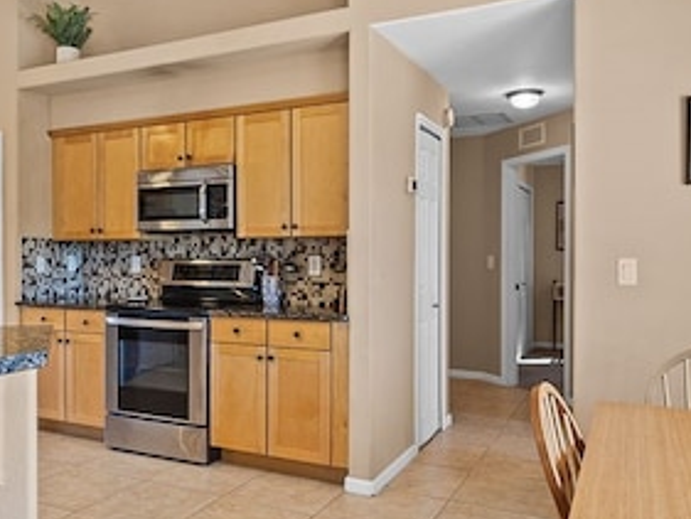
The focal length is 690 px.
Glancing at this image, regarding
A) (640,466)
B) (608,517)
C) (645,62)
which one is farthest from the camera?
(645,62)

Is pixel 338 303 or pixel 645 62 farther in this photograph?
pixel 338 303

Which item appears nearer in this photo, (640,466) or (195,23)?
(640,466)

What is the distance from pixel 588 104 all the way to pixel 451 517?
2033 mm

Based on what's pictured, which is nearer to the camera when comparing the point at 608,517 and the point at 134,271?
the point at 608,517

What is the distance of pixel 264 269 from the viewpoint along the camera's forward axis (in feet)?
14.5

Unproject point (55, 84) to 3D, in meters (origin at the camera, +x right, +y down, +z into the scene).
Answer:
(-2.01, -1.20, 4.45)

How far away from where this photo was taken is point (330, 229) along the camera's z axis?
3949 millimetres

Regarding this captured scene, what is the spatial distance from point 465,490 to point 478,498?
111mm

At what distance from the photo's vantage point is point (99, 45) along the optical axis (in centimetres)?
471

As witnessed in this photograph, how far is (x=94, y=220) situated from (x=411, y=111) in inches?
90.3

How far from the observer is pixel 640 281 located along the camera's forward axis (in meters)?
3.28

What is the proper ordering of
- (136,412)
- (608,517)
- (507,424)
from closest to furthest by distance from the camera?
(608,517), (136,412), (507,424)

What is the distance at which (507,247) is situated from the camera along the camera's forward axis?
22.2 feet

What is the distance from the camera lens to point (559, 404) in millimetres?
2127

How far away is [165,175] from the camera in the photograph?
14.3ft

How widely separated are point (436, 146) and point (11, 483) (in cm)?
381

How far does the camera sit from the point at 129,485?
3659 mm

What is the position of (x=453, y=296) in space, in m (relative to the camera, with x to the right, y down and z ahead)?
(1.00, 0.35, 6.97)

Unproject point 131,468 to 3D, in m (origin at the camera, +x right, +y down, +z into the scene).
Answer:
(-1.27, 1.22, 3.95)

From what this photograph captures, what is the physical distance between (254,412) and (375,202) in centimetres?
138

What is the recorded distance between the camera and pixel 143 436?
4.19 meters

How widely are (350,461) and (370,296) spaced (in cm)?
88
